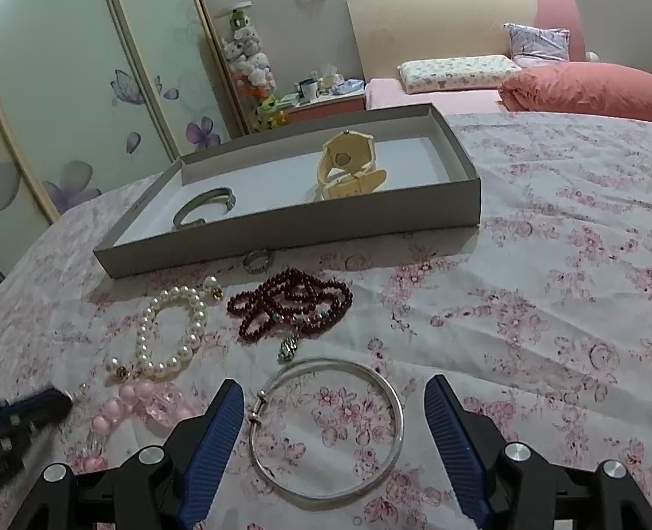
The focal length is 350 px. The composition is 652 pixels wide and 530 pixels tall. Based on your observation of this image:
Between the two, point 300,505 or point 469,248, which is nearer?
point 300,505

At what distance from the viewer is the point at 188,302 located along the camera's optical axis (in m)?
0.237

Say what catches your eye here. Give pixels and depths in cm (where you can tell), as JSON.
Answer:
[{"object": "bed", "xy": [536, 81], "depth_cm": 90.7}, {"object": "silver cuff", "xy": [203, 205], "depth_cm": 35.8}, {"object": "silver bangle", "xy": [327, 434]}, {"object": "grey tray", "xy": [290, 241], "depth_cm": 24.9}, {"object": "ring", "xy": [257, 261]}, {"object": "pearl bracelet", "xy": [172, 331]}]

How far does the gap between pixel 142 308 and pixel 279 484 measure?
0.182m

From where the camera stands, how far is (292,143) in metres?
0.401

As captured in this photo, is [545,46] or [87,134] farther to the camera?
[545,46]

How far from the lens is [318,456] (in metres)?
0.132

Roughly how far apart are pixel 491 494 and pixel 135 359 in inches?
8.63

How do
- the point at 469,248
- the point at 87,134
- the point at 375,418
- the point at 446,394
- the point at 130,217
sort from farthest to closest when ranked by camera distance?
the point at 87,134 > the point at 130,217 > the point at 469,248 > the point at 375,418 > the point at 446,394

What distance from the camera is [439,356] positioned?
156mm

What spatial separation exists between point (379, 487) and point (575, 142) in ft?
1.247

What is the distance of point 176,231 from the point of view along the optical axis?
0.252 m

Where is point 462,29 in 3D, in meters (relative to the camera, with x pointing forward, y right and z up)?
(1.651, 0.787, 1.414)

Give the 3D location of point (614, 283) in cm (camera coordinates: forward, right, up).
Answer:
(15.5, 16.7, -0.6)

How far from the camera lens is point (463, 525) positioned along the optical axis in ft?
0.310

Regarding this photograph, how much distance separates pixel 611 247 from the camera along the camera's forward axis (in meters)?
0.176

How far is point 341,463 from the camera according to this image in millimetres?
128

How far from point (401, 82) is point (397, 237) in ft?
6.099
